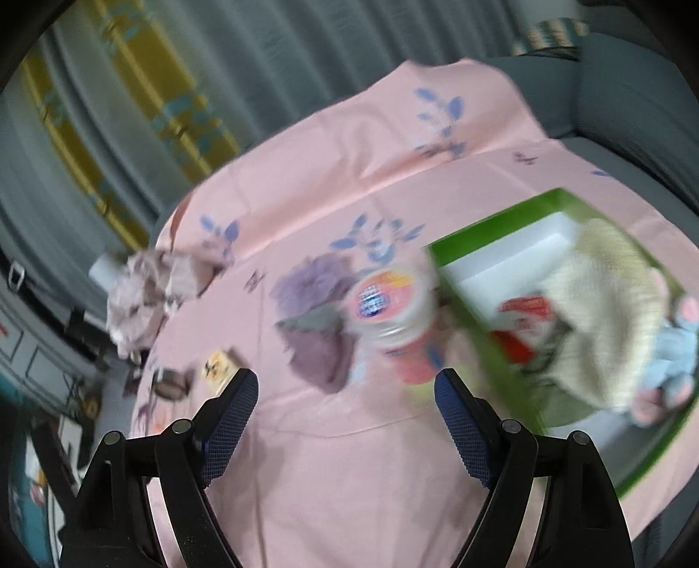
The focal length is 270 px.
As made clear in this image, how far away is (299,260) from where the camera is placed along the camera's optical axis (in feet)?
1.560

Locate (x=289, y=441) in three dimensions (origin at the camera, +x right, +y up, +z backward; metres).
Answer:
(-0.062, -0.153, -0.258)

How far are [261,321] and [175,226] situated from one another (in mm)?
411

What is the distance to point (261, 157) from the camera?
53.0 cm

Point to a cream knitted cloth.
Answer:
(612,297)

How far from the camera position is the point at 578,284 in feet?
0.490

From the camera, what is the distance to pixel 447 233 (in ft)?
1.155

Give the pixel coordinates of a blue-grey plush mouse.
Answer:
[673, 345]

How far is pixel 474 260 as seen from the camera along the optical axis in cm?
27.1

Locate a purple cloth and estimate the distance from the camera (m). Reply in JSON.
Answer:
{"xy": [319, 315], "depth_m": 0.297}

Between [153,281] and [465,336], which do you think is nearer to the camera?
[465,336]

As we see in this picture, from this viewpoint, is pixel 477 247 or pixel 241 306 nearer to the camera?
pixel 477 247

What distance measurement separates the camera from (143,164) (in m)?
0.722

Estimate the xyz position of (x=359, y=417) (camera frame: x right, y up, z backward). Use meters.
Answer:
(0.012, -0.117, -0.247)

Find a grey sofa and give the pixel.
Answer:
(634, 88)

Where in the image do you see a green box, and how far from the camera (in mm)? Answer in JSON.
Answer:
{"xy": [481, 236], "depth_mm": 253}

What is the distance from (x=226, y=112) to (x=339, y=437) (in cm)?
104.8

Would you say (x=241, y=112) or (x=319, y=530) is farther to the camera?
(x=241, y=112)

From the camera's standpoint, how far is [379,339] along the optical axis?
0.184 metres

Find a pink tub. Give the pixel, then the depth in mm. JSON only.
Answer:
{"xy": [389, 306], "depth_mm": 184}

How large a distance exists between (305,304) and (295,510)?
0.242 m

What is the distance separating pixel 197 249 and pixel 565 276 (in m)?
0.710

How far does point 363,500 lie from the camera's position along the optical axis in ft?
0.619
